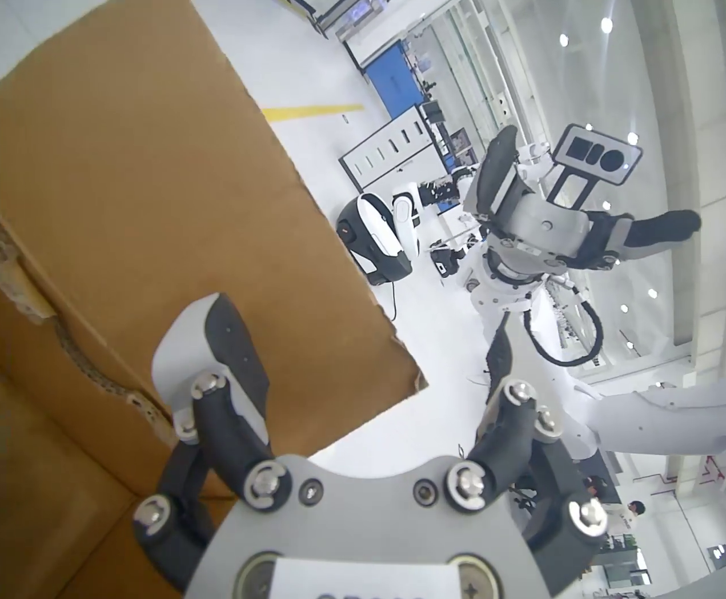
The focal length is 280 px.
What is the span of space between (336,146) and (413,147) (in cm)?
82.5

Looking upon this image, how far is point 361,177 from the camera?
253.8 cm

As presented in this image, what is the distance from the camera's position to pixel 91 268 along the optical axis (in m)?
0.110

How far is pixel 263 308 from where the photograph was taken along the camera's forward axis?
126 mm

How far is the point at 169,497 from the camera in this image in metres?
0.069

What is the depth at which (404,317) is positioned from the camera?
96.55 inches

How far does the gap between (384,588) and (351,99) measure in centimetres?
437.0

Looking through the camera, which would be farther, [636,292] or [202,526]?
[636,292]

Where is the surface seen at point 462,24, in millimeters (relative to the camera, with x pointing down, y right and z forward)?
(-4839, 1732, 4457)

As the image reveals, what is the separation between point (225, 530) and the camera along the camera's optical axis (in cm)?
5.6

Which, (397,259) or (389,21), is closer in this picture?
(397,259)

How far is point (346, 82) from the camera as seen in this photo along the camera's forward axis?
3.554 m

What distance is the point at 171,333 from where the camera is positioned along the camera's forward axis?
91mm

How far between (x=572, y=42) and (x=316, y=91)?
14.929ft

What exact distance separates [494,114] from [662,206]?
11.080 ft

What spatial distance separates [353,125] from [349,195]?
4.524 feet

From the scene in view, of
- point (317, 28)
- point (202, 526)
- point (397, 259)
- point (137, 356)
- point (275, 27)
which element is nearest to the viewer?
point (202, 526)

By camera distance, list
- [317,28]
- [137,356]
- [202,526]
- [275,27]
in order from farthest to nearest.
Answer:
[317,28] → [275,27] → [137,356] → [202,526]

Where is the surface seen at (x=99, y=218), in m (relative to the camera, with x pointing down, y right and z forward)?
(-0.032, -0.106, 0.105)

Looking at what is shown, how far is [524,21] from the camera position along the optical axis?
13.656 ft

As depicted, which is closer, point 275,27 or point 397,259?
point 397,259

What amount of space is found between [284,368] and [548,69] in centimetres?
667.9

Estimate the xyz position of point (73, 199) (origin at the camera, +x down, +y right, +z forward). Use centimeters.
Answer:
(-3.9, -11.4, 10.2)
